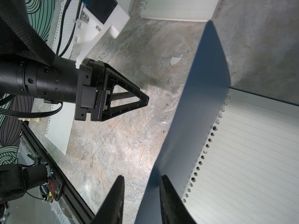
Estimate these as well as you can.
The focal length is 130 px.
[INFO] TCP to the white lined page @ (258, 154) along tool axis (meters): 0.070
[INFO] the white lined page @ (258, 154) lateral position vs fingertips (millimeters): right 166
